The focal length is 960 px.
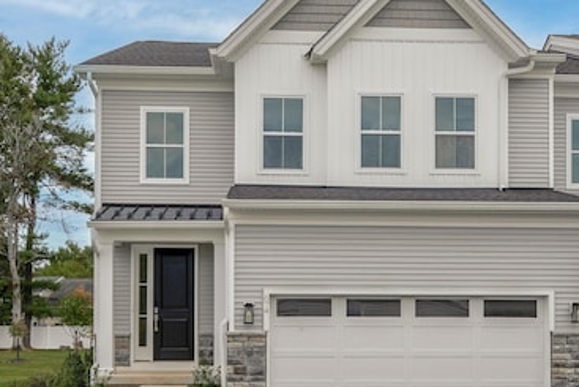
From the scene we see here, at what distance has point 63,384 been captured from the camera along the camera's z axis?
17568mm

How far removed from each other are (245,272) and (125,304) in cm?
365

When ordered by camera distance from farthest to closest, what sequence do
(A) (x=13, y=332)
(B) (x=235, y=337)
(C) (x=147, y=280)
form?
(A) (x=13, y=332), (C) (x=147, y=280), (B) (x=235, y=337)

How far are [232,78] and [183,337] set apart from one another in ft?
17.0

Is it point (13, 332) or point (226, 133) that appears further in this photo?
point (13, 332)

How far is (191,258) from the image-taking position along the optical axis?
18.9 meters

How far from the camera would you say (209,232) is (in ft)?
58.2

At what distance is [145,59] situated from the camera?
773 inches

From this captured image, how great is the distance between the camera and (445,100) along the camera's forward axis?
17.7m

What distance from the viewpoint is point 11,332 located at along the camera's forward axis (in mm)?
34933

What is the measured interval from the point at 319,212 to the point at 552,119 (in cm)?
560

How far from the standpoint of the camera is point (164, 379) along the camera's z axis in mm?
17676

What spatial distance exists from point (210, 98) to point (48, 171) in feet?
72.6

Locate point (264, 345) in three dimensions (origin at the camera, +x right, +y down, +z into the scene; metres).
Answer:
(-0.41, 2.49, 15.79)

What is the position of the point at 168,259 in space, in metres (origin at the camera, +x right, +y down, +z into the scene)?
(-2.38, 1.30, 18.87)

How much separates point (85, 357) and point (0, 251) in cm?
2202

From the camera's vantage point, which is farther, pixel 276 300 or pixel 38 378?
pixel 38 378

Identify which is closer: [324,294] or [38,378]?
[324,294]

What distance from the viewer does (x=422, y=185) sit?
692 inches

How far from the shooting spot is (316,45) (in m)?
17.6

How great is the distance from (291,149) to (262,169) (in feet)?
2.18

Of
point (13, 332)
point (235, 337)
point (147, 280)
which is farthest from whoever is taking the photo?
point (13, 332)

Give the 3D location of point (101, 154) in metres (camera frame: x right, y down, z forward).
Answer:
(-3.70, -0.78, 19.11)
